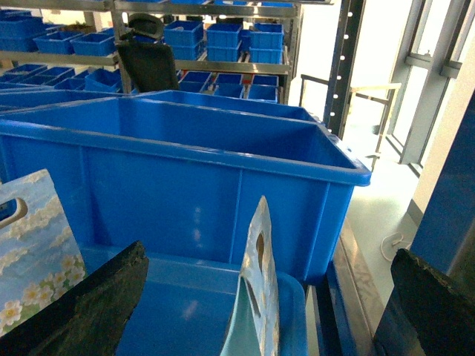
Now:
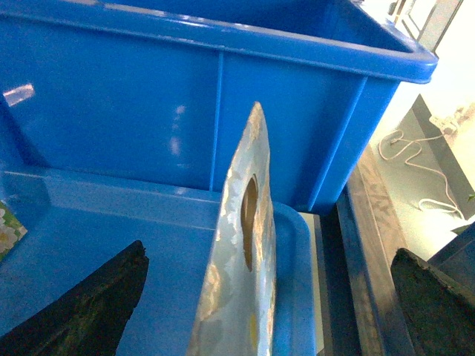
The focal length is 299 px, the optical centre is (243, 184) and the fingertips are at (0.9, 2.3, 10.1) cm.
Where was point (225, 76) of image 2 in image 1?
[243, 184]
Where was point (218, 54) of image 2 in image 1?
[239, 171]
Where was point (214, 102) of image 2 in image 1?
[235, 201]
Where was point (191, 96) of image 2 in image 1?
[219, 197]
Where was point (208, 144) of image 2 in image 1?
[229, 230]
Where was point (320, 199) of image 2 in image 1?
[312, 270]
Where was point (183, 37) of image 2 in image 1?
[219, 161]
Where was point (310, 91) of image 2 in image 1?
[297, 192]
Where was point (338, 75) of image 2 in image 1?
[314, 182]
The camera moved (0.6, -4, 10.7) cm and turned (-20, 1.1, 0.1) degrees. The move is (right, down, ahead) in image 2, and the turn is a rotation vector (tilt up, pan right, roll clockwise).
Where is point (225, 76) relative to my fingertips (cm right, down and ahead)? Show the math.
Match in image 1: (243, 184)
Lens distortion: small
With the camera's turn undone = (243, 184) rotated by (20, -1.1, -0.1) degrees = (237, 75)
Parallax in x = 237 - 225 = 12 px
Pixels from centre = 237 - 243 = -6 px
Depth = (focal length * move right - pixels from centre * move ahead) / parallax = (299 * 0.6 - (-6) * 10.7) / 12 = (179.4 - (-64.2)) / 12 = 243.6 / 12 = 20.3 cm
Right of the camera = (x - centre x) * depth / focal length = (225 - 243) * 20.3 / 299 = -1.2 cm
Down from the camera = (y - centre y) * depth / focal length = (76 - 184) * 20.3 / 299 = -7.3 cm
Offset = (right, down, depth) - fingertips = (-1.2, -7.3, 20.3) - (0.9, 2.3, 10.1) = (-2.1, -9.6, 10.2) cm
Between the fingers? no
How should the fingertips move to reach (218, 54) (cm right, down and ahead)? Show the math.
Match in image 1: (239, 171)
Lens distortion: small
With the camera's turn undone = (239, 171) rotated by (20, -1.1, -0.1) degrees = (233, 60)
Parallax in x = 233 - 218 = 15 px
Pixels from centre = 233 - 243 = -10 px
Depth = (focal length * move right - pixels from centre * move ahead) / parallax = (299 * 0.6 - (-10) * 10.7) / 15 = (179.4 - (-107)) / 15 = 286.4 / 15 = 19.1 cm
Right of the camera = (x - centre x) * depth / focal length = (218 - 243) * 19.1 / 299 = -1.6 cm
Down from the camera = (y - centre y) * depth / focal length = (54 - 184) * 19.1 / 299 = -8.3 cm
Offset = (right, down, depth) - fingertips = (-1.6, -8.3, 19.1) - (0.9, 2.3, 10.1) = (-2.5, -10.6, 9.0) cm
Between the fingers? no
